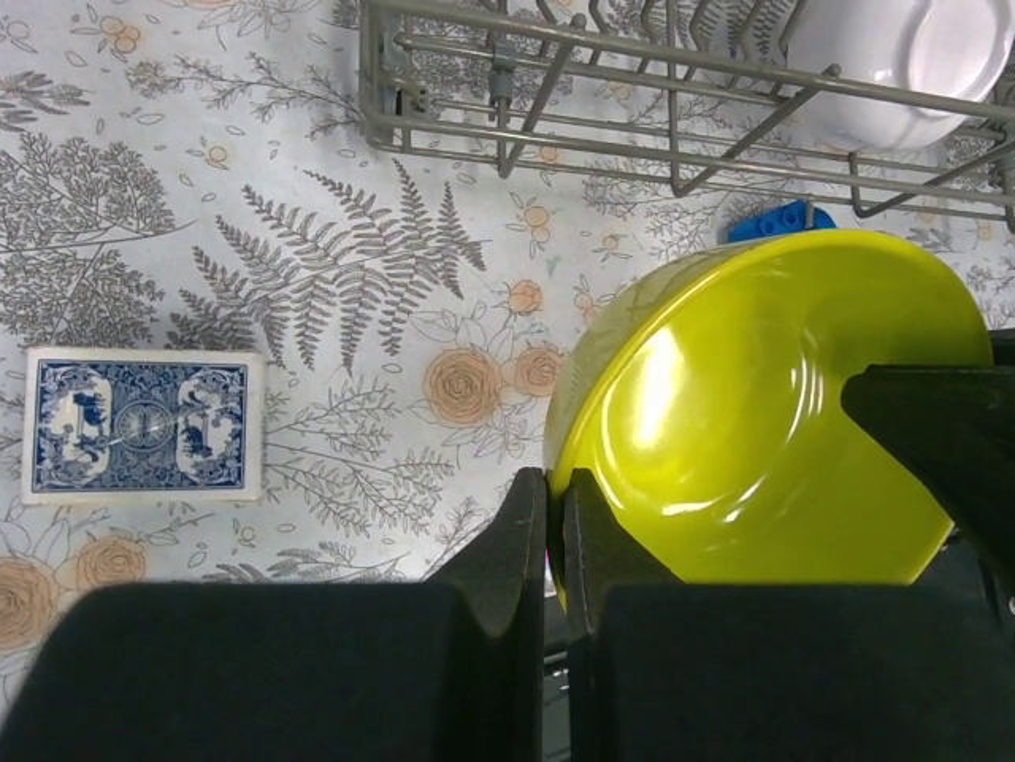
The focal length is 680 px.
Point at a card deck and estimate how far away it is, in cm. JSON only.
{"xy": [143, 424], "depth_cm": 28.7}
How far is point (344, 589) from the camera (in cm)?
3.5
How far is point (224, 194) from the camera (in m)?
0.32
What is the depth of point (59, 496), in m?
0.28
